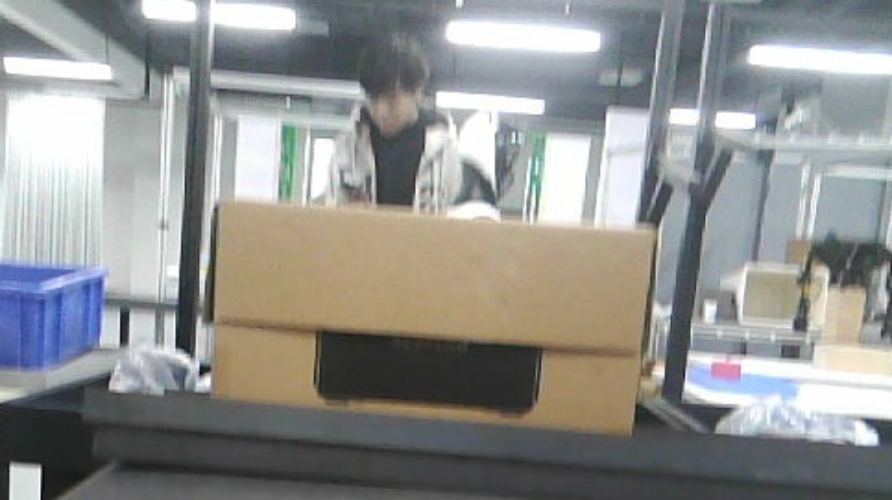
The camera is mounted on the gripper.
How much is the width of the cardboard box @ (362, 310)?
(A) 0.21 metres
(B) 0.39 metres
A
So how long's the cardboard box @ (362, 310)?
(A) 0.46 metres
(B) 0.13 metres
(C) 0.24 metres
A
depth of the cardboard box @ (362, 310)
(A) 0.98 metres
(B) 2.01 metres
A
Where along the depth axis is the blue crate, counting from the camera?
(A) 1.61 metres
(B) 2.95 metres
(C) 0.88 metres
(D) 0.48 metres
A
